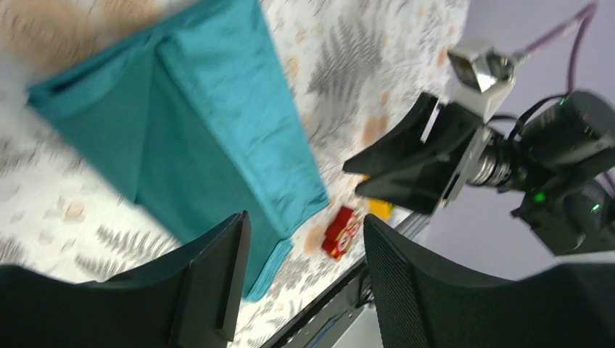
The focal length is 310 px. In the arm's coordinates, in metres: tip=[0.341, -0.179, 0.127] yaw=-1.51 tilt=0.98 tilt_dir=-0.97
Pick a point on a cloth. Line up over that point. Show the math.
Cloth: pixel (172, 109)
Going straight down, the gripper lands at: (177, 162)
Error right in the image ≈ 0.002 m
Error up in the image ≈ 0.036 m
Image right, in the arm's axes = (cos(yaw), sin(yaw)) = (cos(-1.51), sin(-1.51)) = (0.061, -0.998)
Image up, in the arm's axes = (-sin(yaw), cos(yaw)) = (0.998, 0.061)
Move = error right * image right + error up * image up = 0.002 * (0.061, -0.998) + 0.036 * (0.998, 0.061) = (0.036, 0.000) m
Goal = tip + move = (0.341, -0.179) + (0.036, 0.000) = (0.377, -0.179) m
Distance to move = sqrt(0.036^2 + 0.000^2) = 0.036 m
Lined up to begin with (within 0.02 m)? 0.036 >= 0.02, so no
